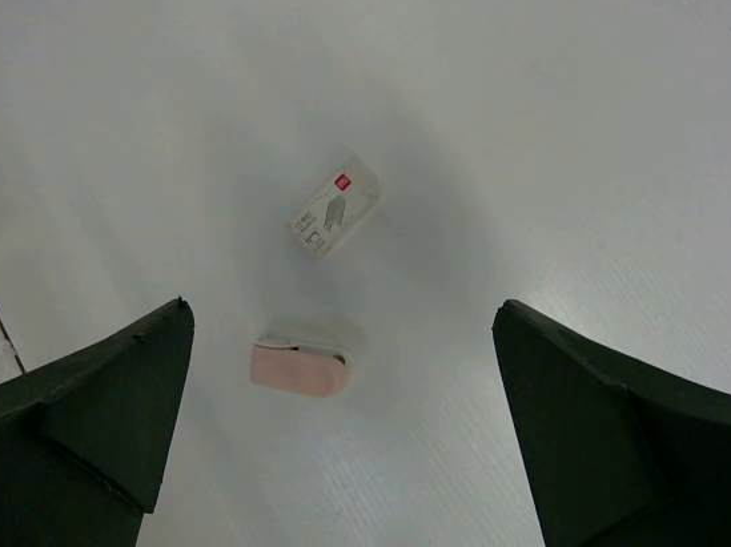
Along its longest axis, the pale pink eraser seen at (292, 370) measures 2.4 inches.
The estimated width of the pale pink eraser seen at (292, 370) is 1.0 inches.
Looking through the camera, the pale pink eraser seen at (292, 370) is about 12.2 inches away.
